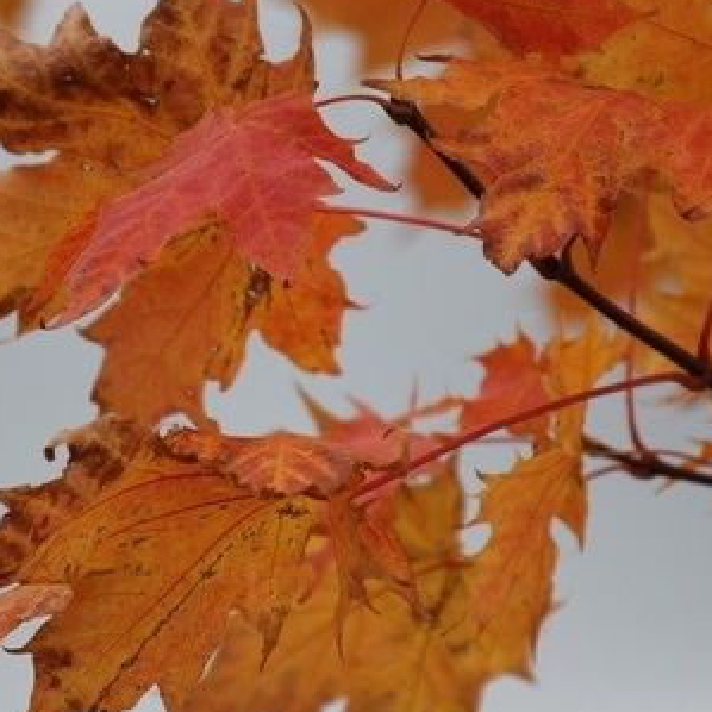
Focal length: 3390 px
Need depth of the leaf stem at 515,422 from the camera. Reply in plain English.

From where the picture was taken, the leaf stem at 515,422 is about 84.6 centimetres away.

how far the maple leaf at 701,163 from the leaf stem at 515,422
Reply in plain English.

A string stretched from the maple leaf at 701,163 to the leaf stem at 515,422 would measure 10.1 centimetres.

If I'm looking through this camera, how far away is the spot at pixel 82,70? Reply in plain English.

The spot at pixel 82,70 is at a depth of 79.8 centimetres.

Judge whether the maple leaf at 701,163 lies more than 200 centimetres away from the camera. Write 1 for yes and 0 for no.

0

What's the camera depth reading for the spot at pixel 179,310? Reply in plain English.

From where the picture was taken, the spot at pixel 179,310 is about 84.0 centimetres away.

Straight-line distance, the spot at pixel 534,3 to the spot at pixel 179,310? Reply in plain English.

The distance separating the spot at pixel 534,3 and the spot at pixel 179,310 is roughly 11.7 centimetres.

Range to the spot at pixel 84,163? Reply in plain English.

From the viewpoint of this photo, the spot at pixel 84,163 is 81.3 centimetres away.

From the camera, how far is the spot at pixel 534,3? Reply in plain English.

The z-distance from the camera to the spot at pixel 534,3 is 80.7 centimetres.

